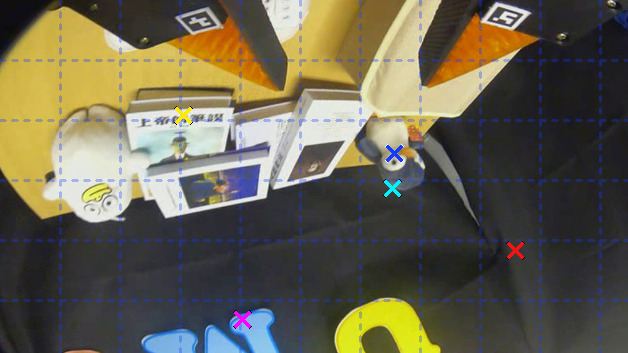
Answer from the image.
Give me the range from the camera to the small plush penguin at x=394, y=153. 0.572 meters or so.
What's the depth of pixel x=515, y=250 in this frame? Its depth is about 0.894 meters.
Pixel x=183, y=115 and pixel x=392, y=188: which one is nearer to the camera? Pixel x=183, y=115 is the nearer one.
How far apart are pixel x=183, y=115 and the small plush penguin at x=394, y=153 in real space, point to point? They're about 0.424 meters apart.
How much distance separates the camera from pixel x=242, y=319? The camera is 0.576 meters from pixel x=242, y=319.
